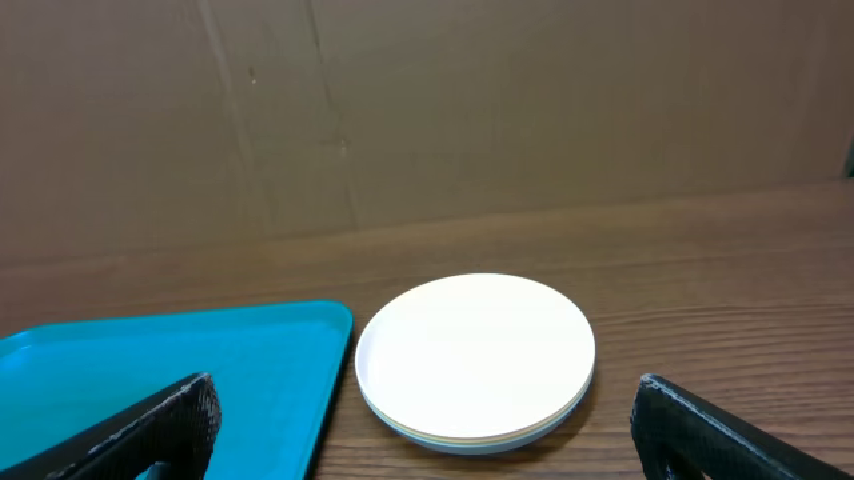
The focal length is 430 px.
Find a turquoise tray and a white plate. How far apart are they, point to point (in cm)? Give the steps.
Turquoise tray: at (84, 367), depth ≈ 42.7 cm
White plate: at (475, 351), depth ≈ 35.8 cm
Offset in the image plane ≈ 38.3 cm
Depth offset = 42.7 - 35.8 = 6.9 cm
Total distance = √(offset in the image plane² + depth offset²) = √(38.3² + 6.9²) = 38.9 cm
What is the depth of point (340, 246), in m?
0.604
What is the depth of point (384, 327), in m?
0.377
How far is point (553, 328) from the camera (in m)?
0.356
